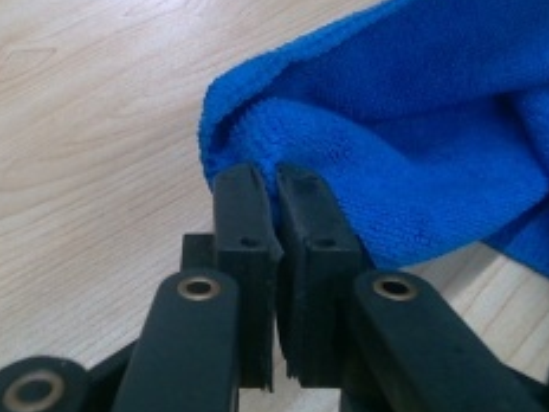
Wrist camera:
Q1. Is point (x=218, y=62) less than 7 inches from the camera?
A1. no

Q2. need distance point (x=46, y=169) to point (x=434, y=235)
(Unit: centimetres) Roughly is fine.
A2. The distance is about 14 centimetres.

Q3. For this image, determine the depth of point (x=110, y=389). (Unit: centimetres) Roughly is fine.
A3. 6 centimetres or so.

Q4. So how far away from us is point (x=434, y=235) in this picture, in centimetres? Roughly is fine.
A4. Depth: 15 centimetres.

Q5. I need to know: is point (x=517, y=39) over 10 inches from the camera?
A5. no

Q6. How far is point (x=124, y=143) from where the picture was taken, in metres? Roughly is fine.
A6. About 0.19 metres from the camera.

